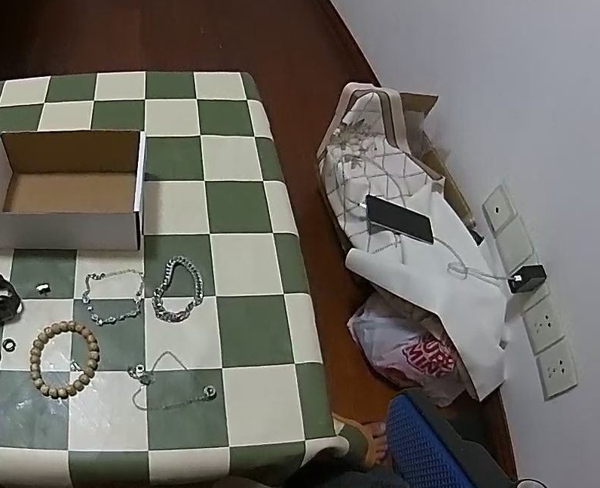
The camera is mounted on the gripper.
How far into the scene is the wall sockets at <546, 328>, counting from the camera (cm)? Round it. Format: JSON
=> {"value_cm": 80}
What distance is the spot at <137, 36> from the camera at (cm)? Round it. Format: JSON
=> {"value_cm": 141}
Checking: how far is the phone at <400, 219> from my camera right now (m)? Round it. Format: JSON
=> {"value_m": 0.93}
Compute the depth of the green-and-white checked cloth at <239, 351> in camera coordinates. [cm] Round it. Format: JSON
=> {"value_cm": 45}
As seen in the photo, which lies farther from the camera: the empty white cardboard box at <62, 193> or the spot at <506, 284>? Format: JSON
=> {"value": "spot at <506, 284>"}
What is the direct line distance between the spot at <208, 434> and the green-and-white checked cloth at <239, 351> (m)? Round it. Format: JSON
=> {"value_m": 0.09}
